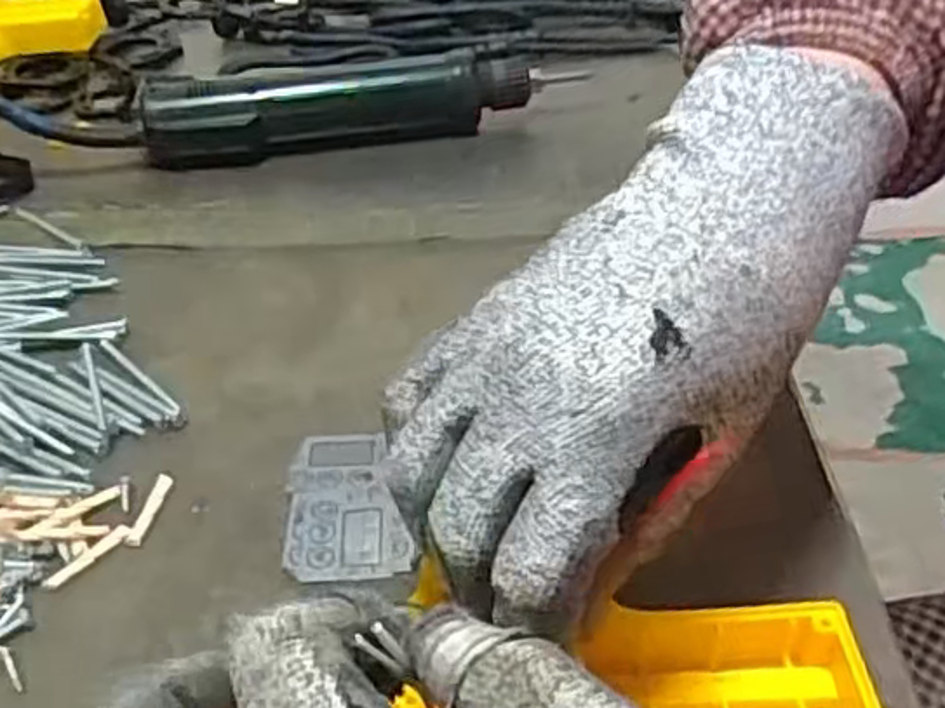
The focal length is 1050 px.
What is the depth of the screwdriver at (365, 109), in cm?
58.3
